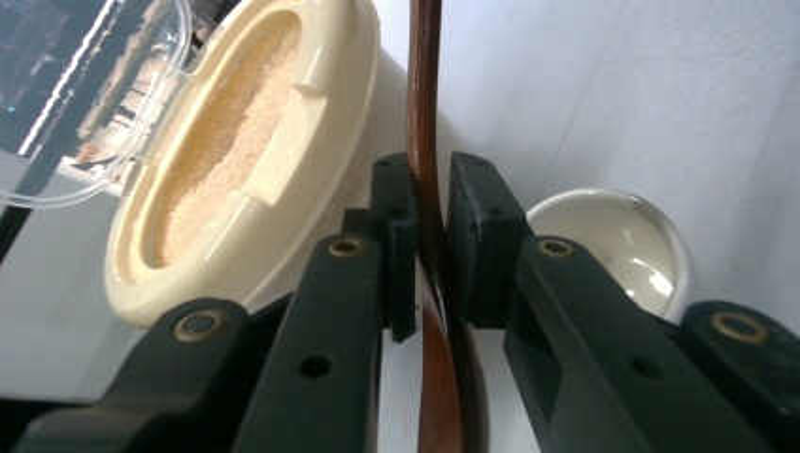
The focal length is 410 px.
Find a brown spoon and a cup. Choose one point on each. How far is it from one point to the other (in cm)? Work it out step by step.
Brown spoon: pixel (427, 85), depth ≈ 9.9 cm
Cup: pixel (614, 250), depth ≈ 15.2 cm
Gap in the image plane ≈ 8.4 cm
Depth gap = 15.2 - 9.9 = 5.3 cm
Total distance = √(gap in the image plane² + depth gap²) = √(8.4² + 5.3²) = 9.9 cm
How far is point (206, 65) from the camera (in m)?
0.25
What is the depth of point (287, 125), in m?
0.15
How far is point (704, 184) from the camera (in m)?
0.19
